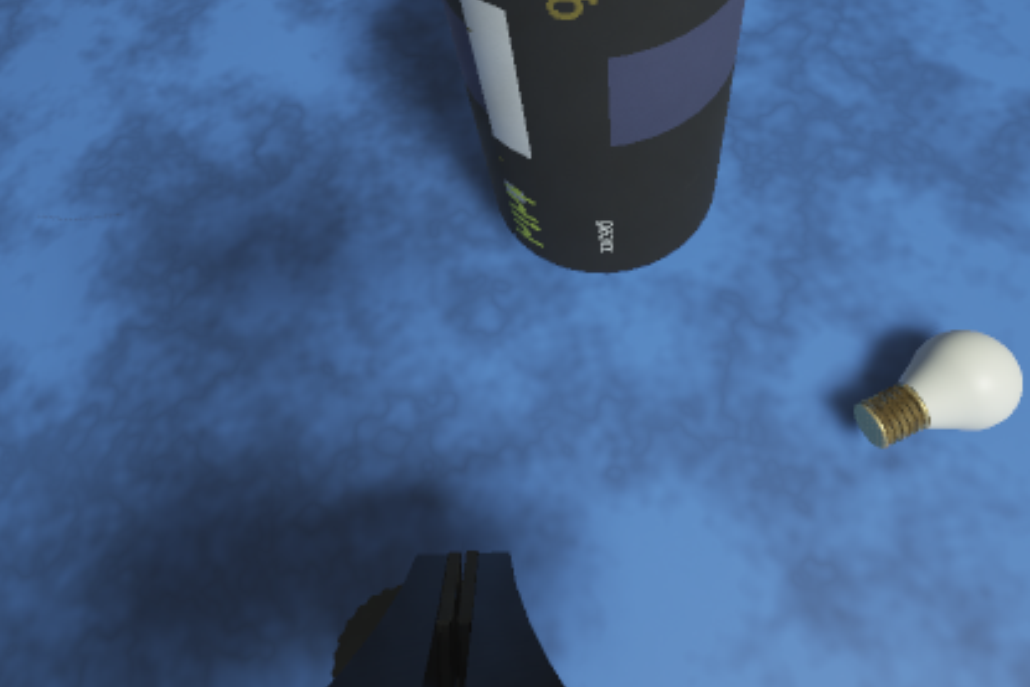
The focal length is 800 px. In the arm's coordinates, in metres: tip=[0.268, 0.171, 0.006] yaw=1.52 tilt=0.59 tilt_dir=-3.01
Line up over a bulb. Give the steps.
Bulb: at (944, 390)
Spot straight below the gripper: (501, 614)
Gap right in the picture ≈ 0.105 m
Gap up in the picture ≈ 0.040 m
Picture right, in the arm's axes = (cos(yaw), sin(yaw)) = (cos(1.52), sin(1.52)) = (0.051, 0.999)
Picture up, in the arm's axes = (-sin(yaw), cos(yaw)) = (-0.999, 0.051)
Move = gap right × picture right + gap up × picture up = 0.105 × (0.051, 0.999) + 0.040 × (-0.999, 0.051) = (-0.035, 0.107) m
Target = tip + move = (0.268, 0.171) + (-0.035, 0.107) = (0.233, 0.278) m
Length of the move = √((-0.035)² + 0.107²) = 0.113 m
Lined up before moving (within 0.02 m)? 0.113 ≥ 0.02, so no
